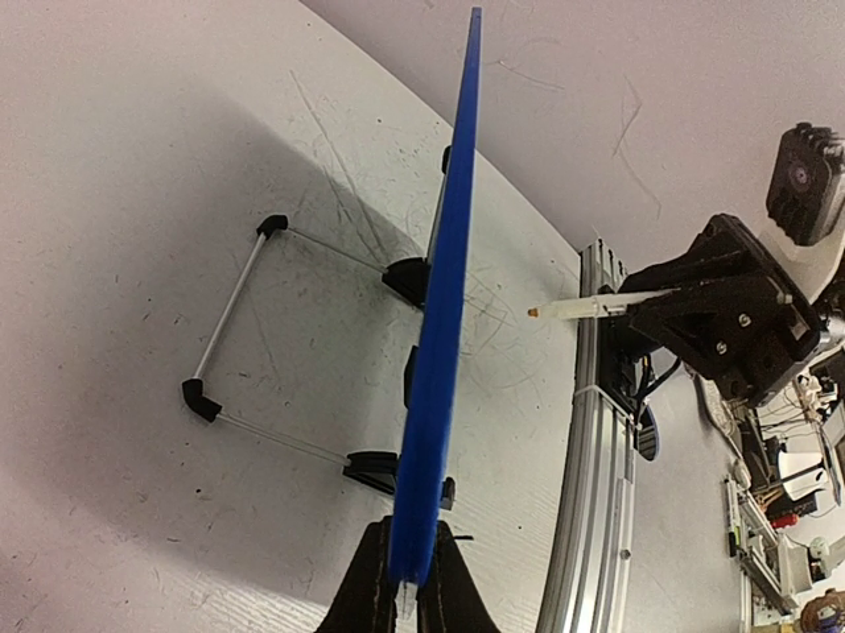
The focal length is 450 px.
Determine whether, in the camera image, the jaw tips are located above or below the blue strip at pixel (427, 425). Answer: In the camera image, the jaw tips are below the blue strip at pixel (427, 425).
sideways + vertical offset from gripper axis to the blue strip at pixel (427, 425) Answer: You'd go 0.2 centimetres right and 4.7 centimetres up.
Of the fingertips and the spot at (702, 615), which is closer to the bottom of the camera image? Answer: The spot at (702, 615) is closer to the bottom edge than the fingertips.
